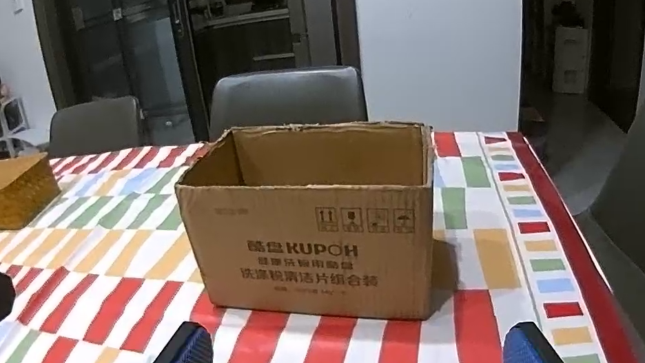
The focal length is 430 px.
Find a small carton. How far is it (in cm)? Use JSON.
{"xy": [295, 218], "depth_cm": 35.4}
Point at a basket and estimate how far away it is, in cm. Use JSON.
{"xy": [5, 193], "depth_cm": 59.1}
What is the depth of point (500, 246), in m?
0.488
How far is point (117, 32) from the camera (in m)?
1.624
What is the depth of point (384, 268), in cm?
37.0
